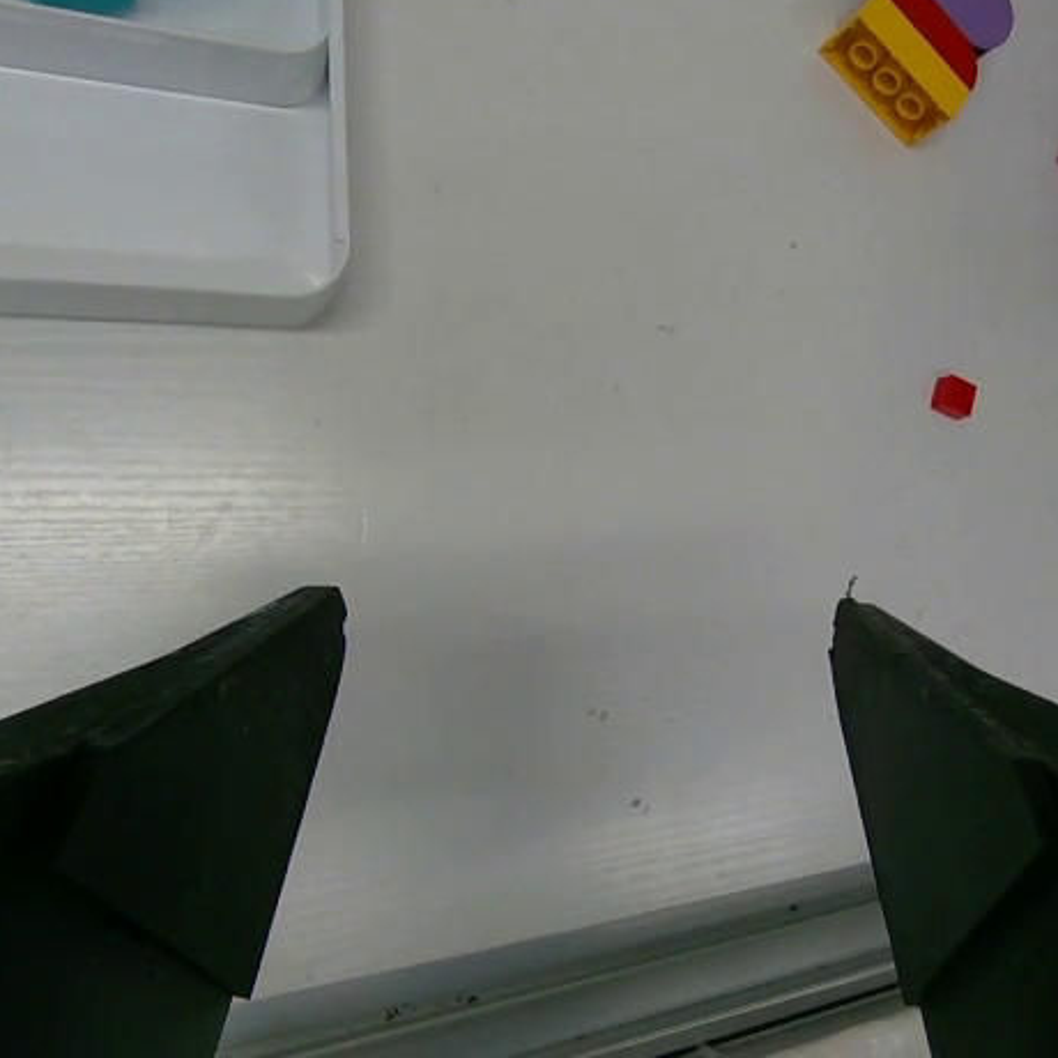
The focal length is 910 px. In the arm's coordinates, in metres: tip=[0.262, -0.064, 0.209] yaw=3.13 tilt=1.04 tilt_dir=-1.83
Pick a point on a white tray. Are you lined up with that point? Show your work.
White tray: at (228, 24)
Where the gripper would land if lowered straight down: (398, 610)
Error right in the image ≈ -0.068 m
Error up in the image ≈ 0.205 m
Image right, in the arm's axes = (cos(yaw), sin(yaw)) = (cos(3.13), sin(3.13)) = (-1.000, 0.012)
Image up, in the arm's axes = (-sin(yaw), cos(yaw)) = (-0.012, -1.000)
Move = error right × image right + error up × image up = -0.068 × (-1.000, 0.012) + 0.205 × (-0.012, -1.000) = (0.066, -0.206) m
Goal = tip + move = (0.262, -0.064) + (0.066, -0.206) = (0.328, -0.270) m
Distance to move = √(0.066² + (-0.206)²) = 0.216 m
Lined up (within 0.02 m)? 0.216 ≥ 0.02, so no
